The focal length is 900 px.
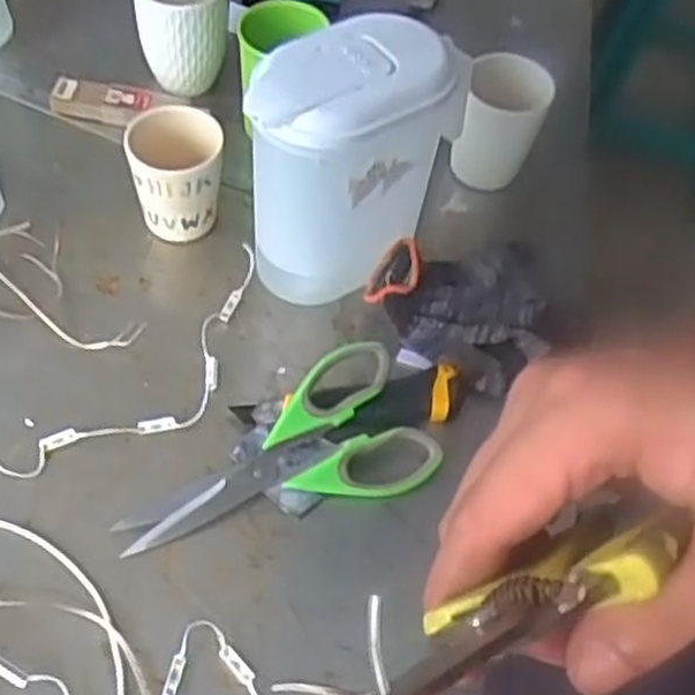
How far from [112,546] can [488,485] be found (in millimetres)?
410

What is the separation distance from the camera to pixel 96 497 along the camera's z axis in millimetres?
603

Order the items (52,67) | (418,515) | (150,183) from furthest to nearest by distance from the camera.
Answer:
(52,67) > (150,183) > (418,515)

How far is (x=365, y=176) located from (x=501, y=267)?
0.174 metres

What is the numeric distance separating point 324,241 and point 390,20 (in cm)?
15.3

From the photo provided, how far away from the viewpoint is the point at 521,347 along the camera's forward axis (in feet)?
2.247

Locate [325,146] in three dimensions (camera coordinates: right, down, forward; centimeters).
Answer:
(-1.4, -12.4, 57.1)

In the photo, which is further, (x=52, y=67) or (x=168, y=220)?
(x=52, y=67)

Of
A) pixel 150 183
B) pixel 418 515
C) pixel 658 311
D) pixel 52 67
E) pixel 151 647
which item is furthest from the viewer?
pixel 658 311

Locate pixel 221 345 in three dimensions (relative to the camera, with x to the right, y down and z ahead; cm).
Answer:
(-9.6, -0.2, 68.7)

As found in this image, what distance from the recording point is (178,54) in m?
0.815

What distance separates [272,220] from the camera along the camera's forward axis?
25.63 inches

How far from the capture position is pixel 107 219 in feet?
2.497

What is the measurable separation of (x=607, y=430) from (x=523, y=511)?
29 millimetres

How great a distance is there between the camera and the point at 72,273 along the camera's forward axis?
718mm

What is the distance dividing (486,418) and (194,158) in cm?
30.7

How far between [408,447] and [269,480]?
10.6 cm

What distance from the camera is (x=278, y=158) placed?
59.6 cm

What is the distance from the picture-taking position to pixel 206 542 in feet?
1.932

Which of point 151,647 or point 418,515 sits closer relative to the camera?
point 151,647

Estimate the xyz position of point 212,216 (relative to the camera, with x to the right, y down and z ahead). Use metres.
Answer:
(-0.110, -0.107, 0.741)

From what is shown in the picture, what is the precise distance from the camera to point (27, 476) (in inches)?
23.85

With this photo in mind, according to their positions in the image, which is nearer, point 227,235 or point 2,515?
point 2,515
